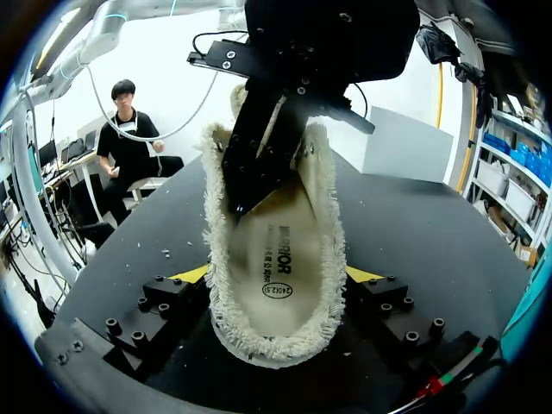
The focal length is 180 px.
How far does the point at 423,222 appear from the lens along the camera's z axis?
0.19 meters

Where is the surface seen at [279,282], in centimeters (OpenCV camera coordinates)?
(0.2, 4.7, 10.4)

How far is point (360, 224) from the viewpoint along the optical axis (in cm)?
19.1

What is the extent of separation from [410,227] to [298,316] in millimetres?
188

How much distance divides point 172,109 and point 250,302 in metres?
1.77

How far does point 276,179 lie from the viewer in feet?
0.40

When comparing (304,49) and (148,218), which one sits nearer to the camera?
(304,49)

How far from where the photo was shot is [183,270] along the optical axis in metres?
0.13

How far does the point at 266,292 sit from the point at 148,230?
0.15m

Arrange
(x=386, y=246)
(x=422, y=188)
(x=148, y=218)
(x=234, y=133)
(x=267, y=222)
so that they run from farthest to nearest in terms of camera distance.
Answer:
1. (x=422, y=188)
2. (x=148, y=218)
3. (x=386, y=246)
4. (x=267, y=222)
5. (x=234, y=133)

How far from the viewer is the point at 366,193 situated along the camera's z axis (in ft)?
0.85

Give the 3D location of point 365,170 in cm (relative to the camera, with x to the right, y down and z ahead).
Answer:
(18.1, -7.1, 33.9)

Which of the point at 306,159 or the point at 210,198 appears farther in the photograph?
the point at 306,159

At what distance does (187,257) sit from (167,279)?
0.222 ft

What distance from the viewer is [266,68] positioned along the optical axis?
8.5cm

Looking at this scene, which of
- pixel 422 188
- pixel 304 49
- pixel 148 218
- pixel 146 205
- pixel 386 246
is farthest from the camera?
pixel 422 188

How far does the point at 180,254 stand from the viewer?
141mm

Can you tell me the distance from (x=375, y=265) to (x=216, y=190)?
0.14 m

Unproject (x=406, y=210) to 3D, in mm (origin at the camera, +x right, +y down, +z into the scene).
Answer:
(192, 8, 220)

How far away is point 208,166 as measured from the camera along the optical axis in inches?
4.09

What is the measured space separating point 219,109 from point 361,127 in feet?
5.11

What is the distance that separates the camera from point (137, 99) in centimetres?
113.3

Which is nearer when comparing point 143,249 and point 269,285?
point 269,285
